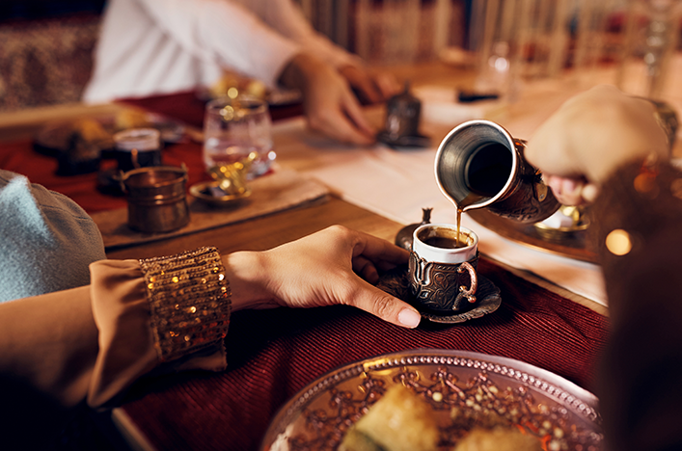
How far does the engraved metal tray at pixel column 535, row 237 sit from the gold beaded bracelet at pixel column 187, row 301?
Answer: 334 mm.
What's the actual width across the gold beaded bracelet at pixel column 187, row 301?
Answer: 58 mm.
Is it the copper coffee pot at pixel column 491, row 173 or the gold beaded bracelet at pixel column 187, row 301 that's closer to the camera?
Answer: The gold beaded bracelet.
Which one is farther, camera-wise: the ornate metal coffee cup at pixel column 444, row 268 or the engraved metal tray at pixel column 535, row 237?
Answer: The engraved metal tray.
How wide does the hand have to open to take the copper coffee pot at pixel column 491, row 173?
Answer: 68 mm.
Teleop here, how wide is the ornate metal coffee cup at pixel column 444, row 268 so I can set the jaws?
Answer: 66 mm.
